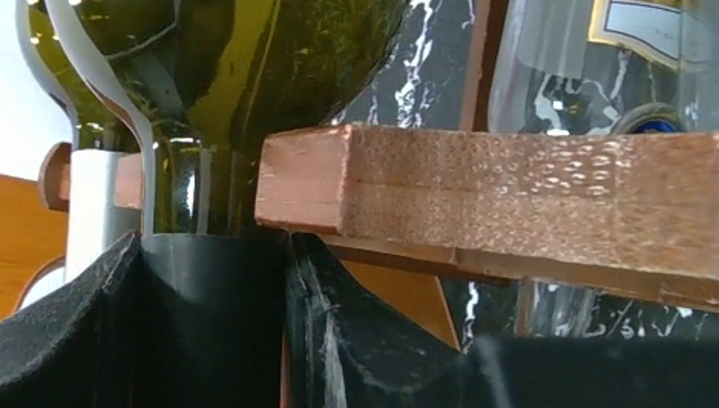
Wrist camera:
(1) How far back is the spot at pixel (19, 169) relative to the spot at pixel (13, 322), as seen by the camera?
A) 317 millimeters
B) 551 millimeters
C) 182 millimeters
Solution: B) 551 millimeters
(2) Is the camera more than 400 millimeters away from the spot at pixel (617, 11)?
A) No
B) Yes
Solution: A) No
(3) please estimate depth for the spot at pixel (387, 309)
A) 14 millimeters
B) 101 millimeters
C) 52 millimeters
D) 27 millimeters
Solution: B) 101 millimeters
(4) If I'm looking through this camera, how far away is the spot at pixel (594, 13)?
A) 293 millimeters
B) 135 millimeters
Solution: A) 293 millimeters
(5) Less than 300 millimeters between the lens and the spot at pixel (239, 85)?
A) Yes
B) No
Solution: A) Yes
(6) distance the spot at pixel (387, 309) and the spot at pixel (594, 13)
A) 881 millimeters
B) 454 millimeters
C) 234 millimeters
Solution: C) 234 millimeters
(7) Please tell me the depth of the spot at pixel (111, 149) as seen from the camera.
A) 438 millimeters
B) 206 millimeters
Solution: B) 206 millimeters
